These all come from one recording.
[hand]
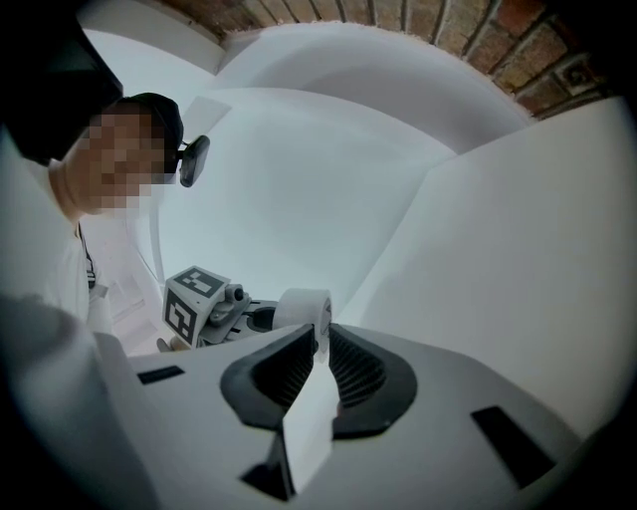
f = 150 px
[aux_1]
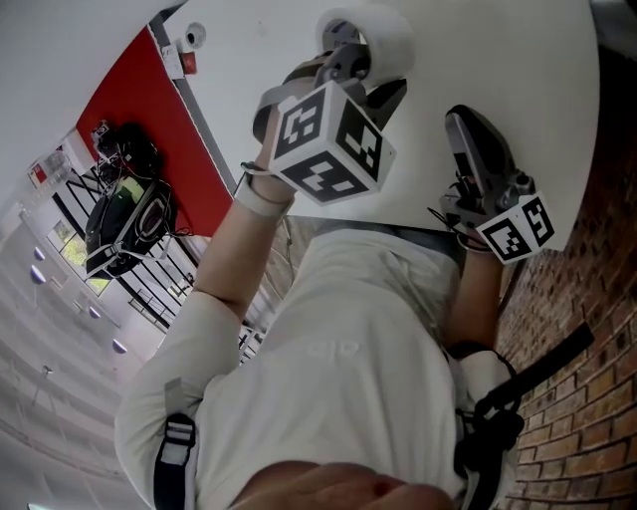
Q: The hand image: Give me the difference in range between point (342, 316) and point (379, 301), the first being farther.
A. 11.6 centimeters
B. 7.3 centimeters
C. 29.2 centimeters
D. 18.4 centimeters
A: D. 18.4 centimeters
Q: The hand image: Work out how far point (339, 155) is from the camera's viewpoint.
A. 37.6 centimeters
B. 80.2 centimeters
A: A. 37.6 centimeters
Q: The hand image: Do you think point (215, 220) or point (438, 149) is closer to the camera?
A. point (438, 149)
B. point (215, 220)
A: A. point (438, 149)
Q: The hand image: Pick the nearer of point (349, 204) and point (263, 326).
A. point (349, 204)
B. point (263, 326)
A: B. point (263, 326)
